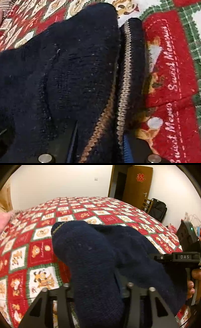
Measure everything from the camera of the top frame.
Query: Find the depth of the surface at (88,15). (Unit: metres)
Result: 0.149 metres
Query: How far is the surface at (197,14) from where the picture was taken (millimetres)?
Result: 125 millimetres
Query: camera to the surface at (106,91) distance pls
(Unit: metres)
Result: 0.107 metres
